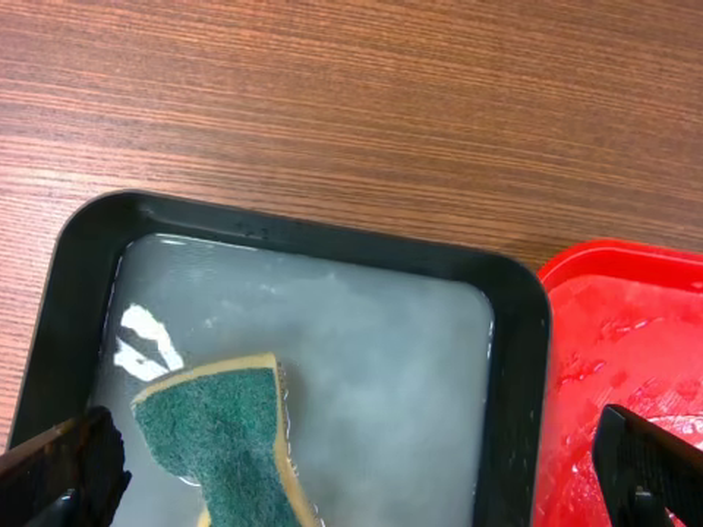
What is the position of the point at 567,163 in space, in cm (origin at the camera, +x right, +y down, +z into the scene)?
(11.0, -5.1, 23.9)

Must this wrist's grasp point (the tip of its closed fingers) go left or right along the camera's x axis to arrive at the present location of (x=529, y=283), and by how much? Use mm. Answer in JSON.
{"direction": "right", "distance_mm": 70}

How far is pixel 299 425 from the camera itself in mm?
207

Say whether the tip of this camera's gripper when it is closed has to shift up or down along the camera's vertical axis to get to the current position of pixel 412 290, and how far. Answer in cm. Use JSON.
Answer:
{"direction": "up", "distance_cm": 2.2}

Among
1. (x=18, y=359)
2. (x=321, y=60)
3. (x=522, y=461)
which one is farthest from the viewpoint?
(x=321, y=60)

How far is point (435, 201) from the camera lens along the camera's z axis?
231mm

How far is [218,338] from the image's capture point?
210 millimetres

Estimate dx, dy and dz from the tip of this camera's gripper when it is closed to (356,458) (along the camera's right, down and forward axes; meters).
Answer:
(0.002, 0.051, 0.112)

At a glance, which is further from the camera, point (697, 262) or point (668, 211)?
point (668, 211)

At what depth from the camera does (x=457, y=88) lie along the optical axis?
0.789 feet

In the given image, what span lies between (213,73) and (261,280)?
4.11 inches

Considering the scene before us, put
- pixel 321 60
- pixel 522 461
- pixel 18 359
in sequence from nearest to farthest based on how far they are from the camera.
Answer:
pixel 522 461
pixel 18 359
pixel 321 60

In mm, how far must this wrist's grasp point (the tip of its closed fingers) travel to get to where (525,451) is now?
115

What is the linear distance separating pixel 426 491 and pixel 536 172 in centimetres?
16.1

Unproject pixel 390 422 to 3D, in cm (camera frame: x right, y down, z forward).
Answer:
(1.7, 7.0, 21.0)

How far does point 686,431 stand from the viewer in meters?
0.222

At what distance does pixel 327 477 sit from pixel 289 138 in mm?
156

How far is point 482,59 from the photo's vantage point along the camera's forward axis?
244 mm

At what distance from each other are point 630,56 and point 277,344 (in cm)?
23.8

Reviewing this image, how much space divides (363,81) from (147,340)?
0.522ft

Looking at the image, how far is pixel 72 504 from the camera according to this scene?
8.2cm

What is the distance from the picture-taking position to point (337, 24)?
240 mm

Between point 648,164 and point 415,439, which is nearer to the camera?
point 415,439

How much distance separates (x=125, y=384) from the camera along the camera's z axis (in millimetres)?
204

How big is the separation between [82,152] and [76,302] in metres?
0.077

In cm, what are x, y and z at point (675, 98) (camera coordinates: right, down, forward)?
(17.4, -8.8, 24.9)
